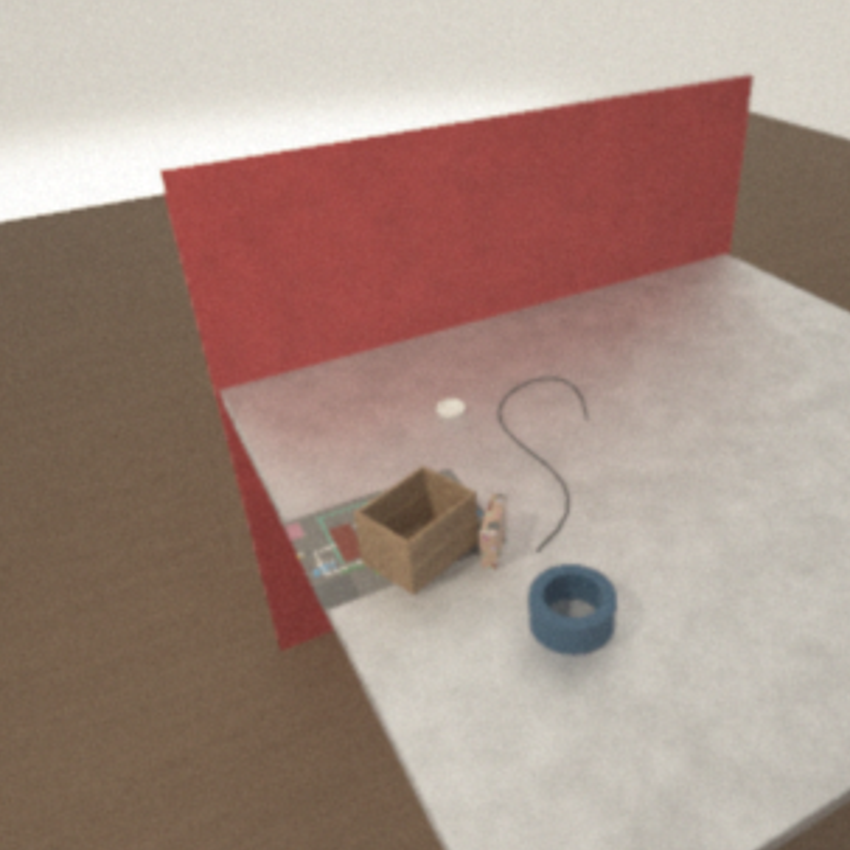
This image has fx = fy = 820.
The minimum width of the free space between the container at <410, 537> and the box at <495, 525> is 0.014 m.
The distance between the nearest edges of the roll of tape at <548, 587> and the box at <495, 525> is 0.082 m.
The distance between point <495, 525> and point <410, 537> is 0.149 m.
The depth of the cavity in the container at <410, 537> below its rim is 0.090 m.
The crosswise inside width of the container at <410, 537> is 0.096 m.
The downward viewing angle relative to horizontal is 34 degrees.
